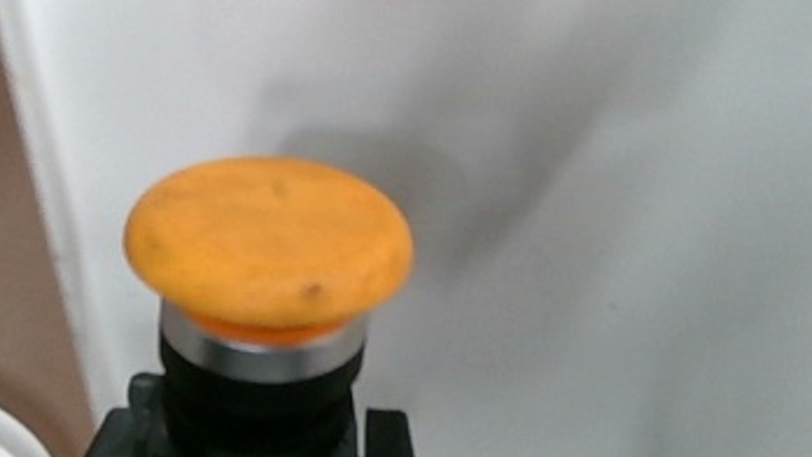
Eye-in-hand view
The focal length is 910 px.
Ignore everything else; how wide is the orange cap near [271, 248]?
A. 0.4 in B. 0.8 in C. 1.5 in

C

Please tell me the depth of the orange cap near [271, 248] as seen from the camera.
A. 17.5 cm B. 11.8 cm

B

